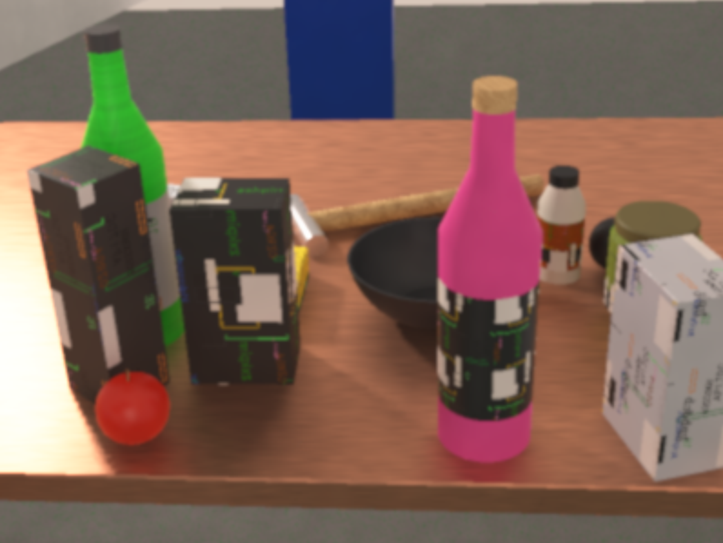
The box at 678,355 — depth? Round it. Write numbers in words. Seventy-four centimetres.
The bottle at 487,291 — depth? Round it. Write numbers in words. Seventy-four centimetres.
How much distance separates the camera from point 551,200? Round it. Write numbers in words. One hundred two centimetres.
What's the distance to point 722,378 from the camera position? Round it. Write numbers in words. Seventy-six centimetres.
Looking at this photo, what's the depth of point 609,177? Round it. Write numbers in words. One hundred twenty-eight centimetres.
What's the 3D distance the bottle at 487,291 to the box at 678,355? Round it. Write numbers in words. Fourteen centimetres.
